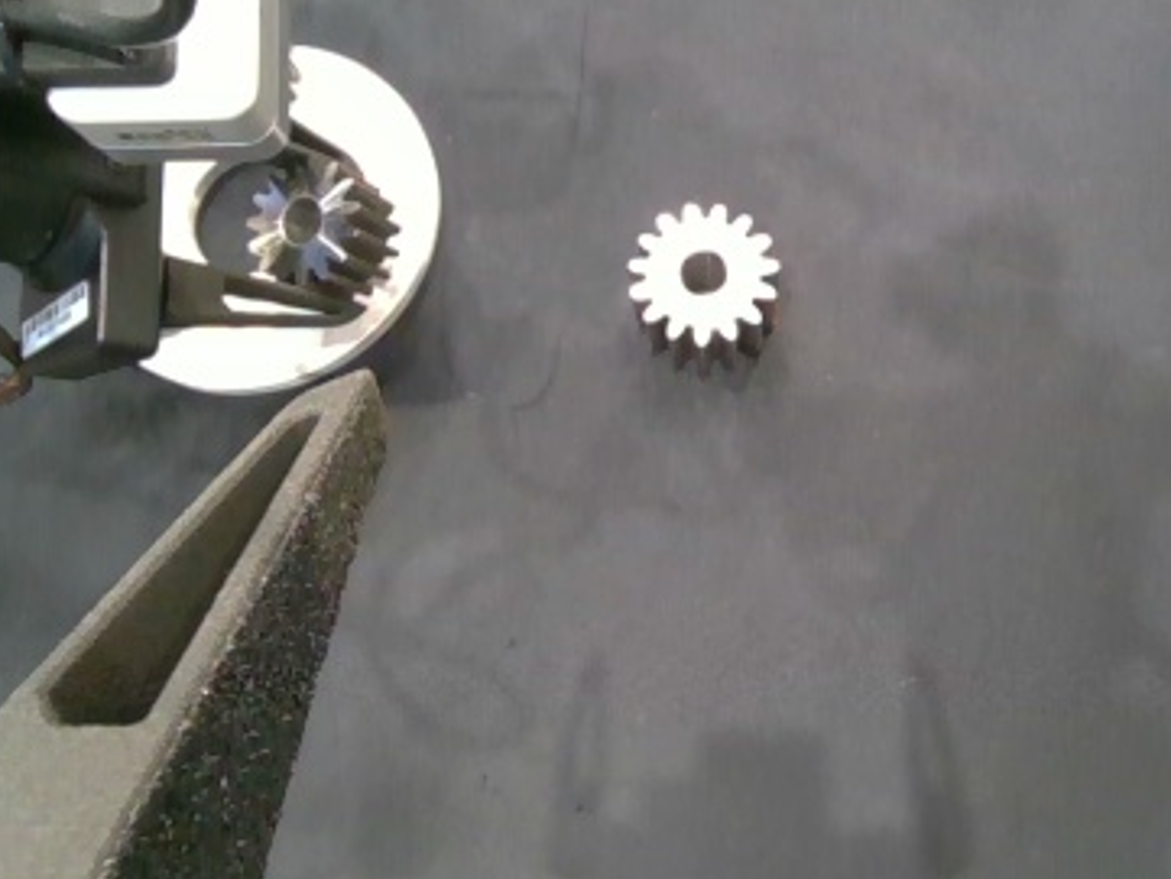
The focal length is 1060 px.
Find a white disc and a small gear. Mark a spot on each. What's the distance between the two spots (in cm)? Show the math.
White disc: at (348, 105), depth ≈ 39.3 cm
Small gear: at (702, 290), depth ≈ 36.5 cm
Gap across the image ≈ 15.1 cm
Depth gap = 39.3 − 36.5 = 2.8 cm
Distance = √(gap across the image² + depth gap²) = √(15.1² + 2.8²) = 15.4 cm
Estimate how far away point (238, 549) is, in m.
0.098
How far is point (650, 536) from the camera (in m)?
0.359
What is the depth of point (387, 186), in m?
0.383
